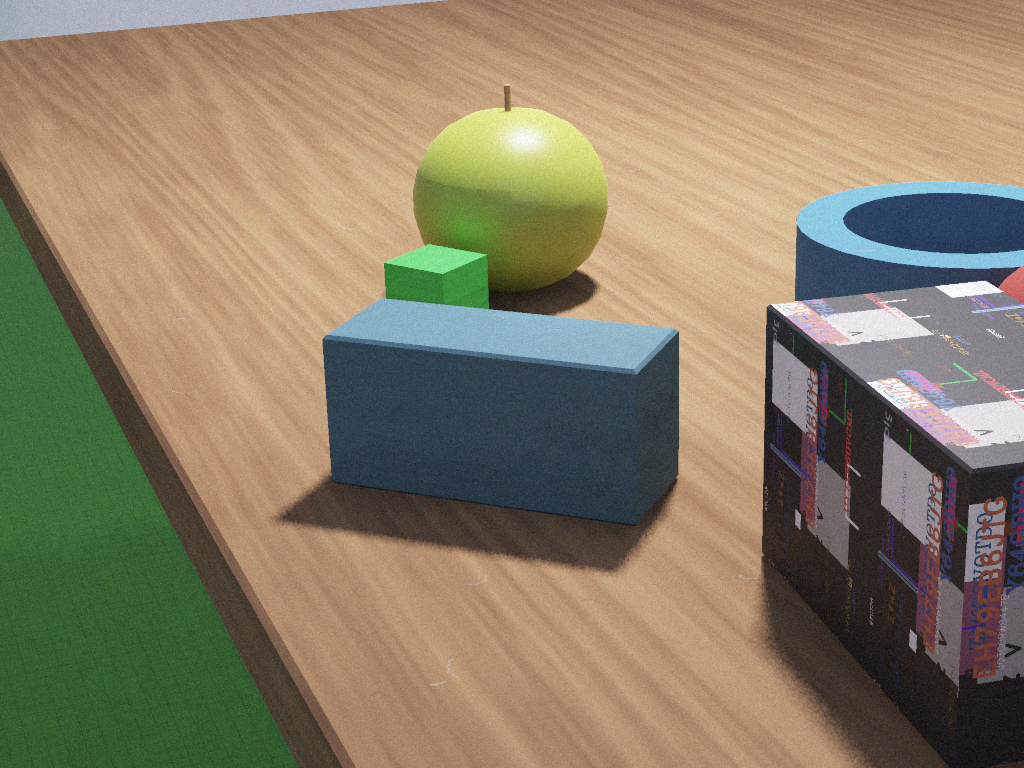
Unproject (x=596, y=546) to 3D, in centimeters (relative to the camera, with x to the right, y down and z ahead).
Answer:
(2.4, 4.5, 53.6)

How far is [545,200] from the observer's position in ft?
2.34

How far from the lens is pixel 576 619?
0.49 meters

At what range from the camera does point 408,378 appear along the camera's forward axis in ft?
1.83

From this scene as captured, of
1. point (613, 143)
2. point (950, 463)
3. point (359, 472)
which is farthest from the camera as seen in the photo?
point (613, 143)

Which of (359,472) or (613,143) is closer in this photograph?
(359,472)

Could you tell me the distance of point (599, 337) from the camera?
0.56m

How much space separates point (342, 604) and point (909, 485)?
0.16 meters

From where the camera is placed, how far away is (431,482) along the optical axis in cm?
56.7

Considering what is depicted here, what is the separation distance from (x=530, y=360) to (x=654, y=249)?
0.27 meters

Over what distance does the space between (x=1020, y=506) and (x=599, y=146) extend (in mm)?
595

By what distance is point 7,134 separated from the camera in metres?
1.04

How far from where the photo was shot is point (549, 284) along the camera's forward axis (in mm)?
747

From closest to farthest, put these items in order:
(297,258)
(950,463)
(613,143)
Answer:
(950,463)
(297,258)
(613,143)

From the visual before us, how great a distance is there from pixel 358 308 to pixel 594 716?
1.049 feet

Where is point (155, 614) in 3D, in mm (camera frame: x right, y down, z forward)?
(-419, 271, 2256)

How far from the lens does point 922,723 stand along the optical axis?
0.43m

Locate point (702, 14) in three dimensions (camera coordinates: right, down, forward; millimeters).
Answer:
(132, -255, 1325)

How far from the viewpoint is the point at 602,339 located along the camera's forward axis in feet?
1.82

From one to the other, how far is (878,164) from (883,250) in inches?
12.14

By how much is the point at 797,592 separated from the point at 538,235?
9.80 inches

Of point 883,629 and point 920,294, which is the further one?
point 920,294
